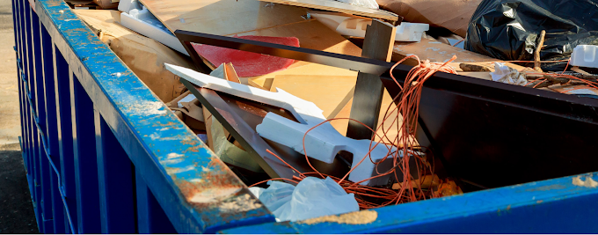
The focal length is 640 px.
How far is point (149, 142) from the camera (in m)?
1.56
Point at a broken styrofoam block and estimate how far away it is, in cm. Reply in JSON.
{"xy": [295, 130], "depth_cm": 259.7}
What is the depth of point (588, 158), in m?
2.06
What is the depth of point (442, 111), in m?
2.36
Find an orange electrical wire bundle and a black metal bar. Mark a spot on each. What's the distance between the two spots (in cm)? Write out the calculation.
Orange electrical wire bundle: pixel (398, 142), depth ≈ 244.6 cm
Black metal bar: pixel (285, 51), depth ≈ 272.2 cm
Gap in the image plane ≈ 57.8 cm
Depth gap = 272.2 − 244.6 = 27.6 cm
Total distance = √(gap in the image plane² + depth gap²) = √(57.8² + 27.6²) = 64.1 cm
